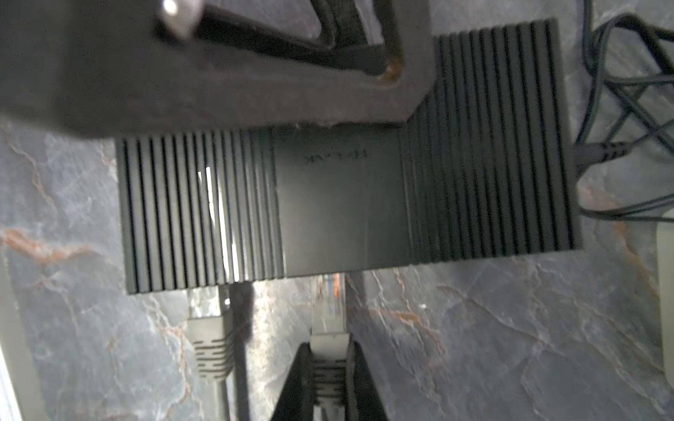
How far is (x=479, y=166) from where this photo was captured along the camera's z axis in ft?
0.268

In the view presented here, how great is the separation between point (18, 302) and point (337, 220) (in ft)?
0.471

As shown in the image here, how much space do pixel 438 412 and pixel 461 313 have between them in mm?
38

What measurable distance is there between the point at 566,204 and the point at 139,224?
5.13 inches

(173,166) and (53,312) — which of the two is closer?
(173,166)

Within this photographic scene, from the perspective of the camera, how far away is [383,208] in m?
0.082

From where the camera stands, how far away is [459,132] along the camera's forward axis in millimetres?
83

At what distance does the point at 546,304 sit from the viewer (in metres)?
0.108

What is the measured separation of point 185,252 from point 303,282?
46 mm

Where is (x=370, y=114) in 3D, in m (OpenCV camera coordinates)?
(0.009, -0.024, 0.070)

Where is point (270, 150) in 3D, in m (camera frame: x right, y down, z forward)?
(-0.021, -0.018, 0.082)

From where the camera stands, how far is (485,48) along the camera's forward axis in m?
0.083

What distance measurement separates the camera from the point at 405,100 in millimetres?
75

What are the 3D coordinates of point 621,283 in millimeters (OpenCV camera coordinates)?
(111, 27, 108)

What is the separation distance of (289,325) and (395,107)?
86 millimetres

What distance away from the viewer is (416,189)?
0.082 m

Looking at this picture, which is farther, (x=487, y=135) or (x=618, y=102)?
(x=618, y=102)

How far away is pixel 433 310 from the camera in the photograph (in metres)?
0.107

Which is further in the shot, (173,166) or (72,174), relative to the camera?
(72,174)

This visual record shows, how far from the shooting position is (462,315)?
10.8 cm

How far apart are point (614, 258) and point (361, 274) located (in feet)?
0.324
